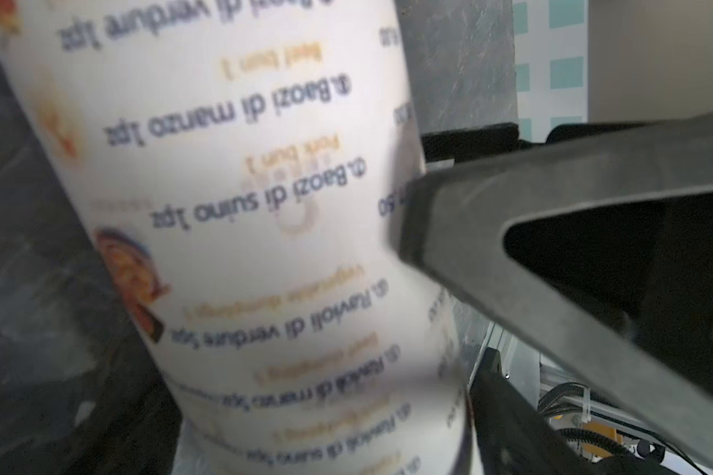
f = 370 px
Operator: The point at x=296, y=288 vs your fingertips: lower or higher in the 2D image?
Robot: The point at x=296, y=288 is higher in the 2D image.
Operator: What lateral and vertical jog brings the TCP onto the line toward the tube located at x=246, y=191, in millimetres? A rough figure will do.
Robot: Move 11 mm to the left and 63 mm up to align with the tube located at x=246, y=191.
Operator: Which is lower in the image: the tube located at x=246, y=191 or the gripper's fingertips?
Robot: In the image, the gripper's fingertips appear lower than the tube located at x=246, y=191.
